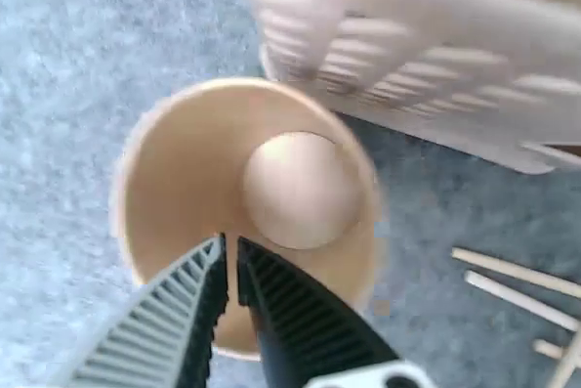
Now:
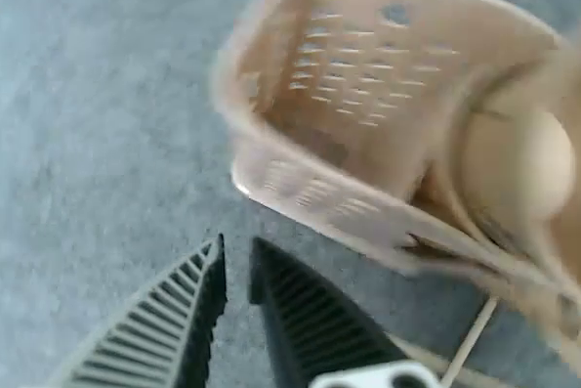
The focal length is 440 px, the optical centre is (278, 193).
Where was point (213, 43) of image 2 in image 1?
out of view
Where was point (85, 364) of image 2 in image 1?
on the gripper
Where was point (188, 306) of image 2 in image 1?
on the gripper
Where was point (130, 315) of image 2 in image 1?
on the gripper
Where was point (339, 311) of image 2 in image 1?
on the gripper
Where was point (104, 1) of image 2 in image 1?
out of view
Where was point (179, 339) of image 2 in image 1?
on the gripper
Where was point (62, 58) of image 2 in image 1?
out of view
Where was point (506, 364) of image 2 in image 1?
out of view
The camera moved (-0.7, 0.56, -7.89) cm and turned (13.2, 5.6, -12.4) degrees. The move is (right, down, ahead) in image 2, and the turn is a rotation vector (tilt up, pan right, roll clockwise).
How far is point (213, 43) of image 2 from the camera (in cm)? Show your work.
Same point in image 1: out of view, so can't triangulate
Depth ~ 28.5 cm
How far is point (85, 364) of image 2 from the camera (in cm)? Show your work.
Same point in image 1: it moves with the camera, so can't triangulate
Depth ~ 8.3 cm
